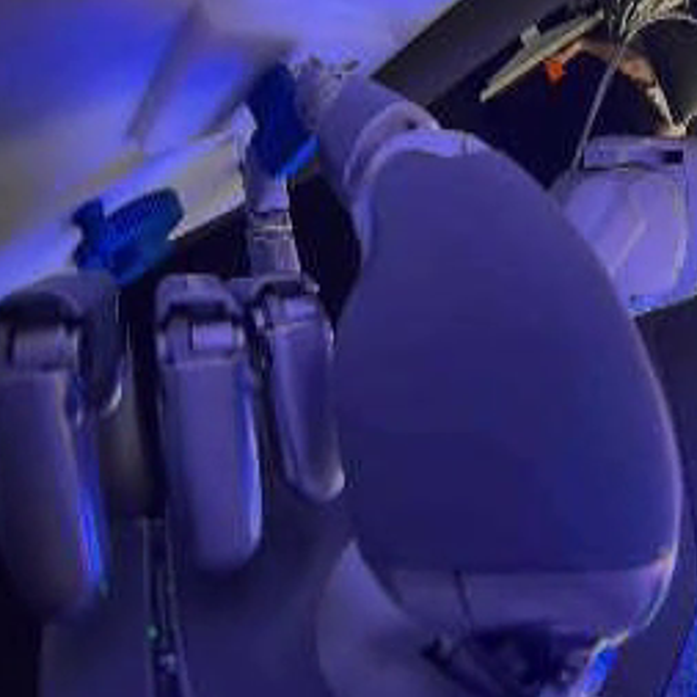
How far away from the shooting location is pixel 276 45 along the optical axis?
10.2cm

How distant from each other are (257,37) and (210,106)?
0.095 feet

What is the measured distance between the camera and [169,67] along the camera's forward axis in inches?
3.19

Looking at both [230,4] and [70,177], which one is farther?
[70,177]

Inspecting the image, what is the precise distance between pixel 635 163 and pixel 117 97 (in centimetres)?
29.4

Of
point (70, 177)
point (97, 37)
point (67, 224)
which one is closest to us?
point (97, 37)

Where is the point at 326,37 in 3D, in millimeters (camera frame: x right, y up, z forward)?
(-9, 90, 115)

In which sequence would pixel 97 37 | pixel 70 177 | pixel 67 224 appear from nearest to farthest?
pixel 97 37 < pixel 70 177 < pixel 67 224

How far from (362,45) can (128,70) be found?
10.7 centimetres

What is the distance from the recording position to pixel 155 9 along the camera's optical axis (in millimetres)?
61

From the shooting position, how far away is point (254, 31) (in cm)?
8.8

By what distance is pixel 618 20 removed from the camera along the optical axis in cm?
88.2

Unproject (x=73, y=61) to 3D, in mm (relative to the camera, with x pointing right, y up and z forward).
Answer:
(-62, 46, 58)

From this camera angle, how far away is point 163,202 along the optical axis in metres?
0.164

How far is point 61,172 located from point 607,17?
5.256 ft

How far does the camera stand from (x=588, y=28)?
993mm

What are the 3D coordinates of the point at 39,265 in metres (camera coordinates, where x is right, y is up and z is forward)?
(-0.143, 0.022, 0.136)

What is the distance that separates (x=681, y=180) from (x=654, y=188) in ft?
0.107

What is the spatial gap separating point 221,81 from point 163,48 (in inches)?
1.07

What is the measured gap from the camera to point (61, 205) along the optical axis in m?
0.108

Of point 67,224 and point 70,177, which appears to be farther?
point 67,224

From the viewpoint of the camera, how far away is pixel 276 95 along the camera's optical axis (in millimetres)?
108
